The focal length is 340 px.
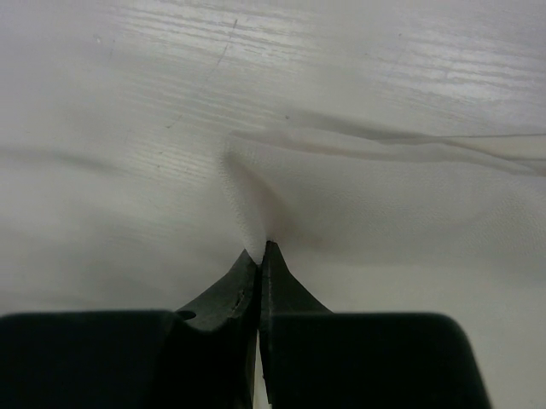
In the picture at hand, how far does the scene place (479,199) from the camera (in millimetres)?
164

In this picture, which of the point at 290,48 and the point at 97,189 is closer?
the point at 290,48

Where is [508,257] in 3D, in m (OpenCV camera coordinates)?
(0.123, 0.027, 0.176)

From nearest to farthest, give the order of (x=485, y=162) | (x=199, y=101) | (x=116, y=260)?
(x=485, y=162) < (x=199, y=101) < (x=116, y=260)

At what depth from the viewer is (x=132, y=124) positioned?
0.19m

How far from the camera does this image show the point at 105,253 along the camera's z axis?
0.768 feet

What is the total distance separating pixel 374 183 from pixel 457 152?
42mm

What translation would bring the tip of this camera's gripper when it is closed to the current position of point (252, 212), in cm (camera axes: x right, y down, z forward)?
(-0.7, -1.6, 4.0)

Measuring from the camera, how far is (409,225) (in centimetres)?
17.5

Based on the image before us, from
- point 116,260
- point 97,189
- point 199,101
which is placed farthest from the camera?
point 116,260

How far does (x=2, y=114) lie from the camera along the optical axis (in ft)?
0.67

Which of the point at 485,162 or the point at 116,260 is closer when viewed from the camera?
the point at 485,162

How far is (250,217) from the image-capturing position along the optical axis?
0.19m

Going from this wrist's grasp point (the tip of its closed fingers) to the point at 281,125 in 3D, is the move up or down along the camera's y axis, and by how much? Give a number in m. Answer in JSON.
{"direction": "up", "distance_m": 0.062}

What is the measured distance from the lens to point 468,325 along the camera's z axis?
20.1cm

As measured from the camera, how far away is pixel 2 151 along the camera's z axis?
0.22m

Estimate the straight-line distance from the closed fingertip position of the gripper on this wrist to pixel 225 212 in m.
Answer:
0.06

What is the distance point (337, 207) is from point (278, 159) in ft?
0.13

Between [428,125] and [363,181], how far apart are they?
4.2 centimetres

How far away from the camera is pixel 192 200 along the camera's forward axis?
0.672 feet

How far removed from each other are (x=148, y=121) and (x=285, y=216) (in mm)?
94

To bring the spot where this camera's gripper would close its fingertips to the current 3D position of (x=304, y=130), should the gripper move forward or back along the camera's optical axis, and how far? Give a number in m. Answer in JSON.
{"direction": "forward", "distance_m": 0.025}

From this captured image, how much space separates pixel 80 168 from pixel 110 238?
0.05 m

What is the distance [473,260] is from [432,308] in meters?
0.04

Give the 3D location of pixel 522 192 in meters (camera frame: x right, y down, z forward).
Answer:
(0.119, -0.007, 0.160)

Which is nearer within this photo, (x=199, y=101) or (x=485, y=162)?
(x=485, y=162)

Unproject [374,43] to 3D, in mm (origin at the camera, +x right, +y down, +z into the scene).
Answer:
(47, -76, 155)
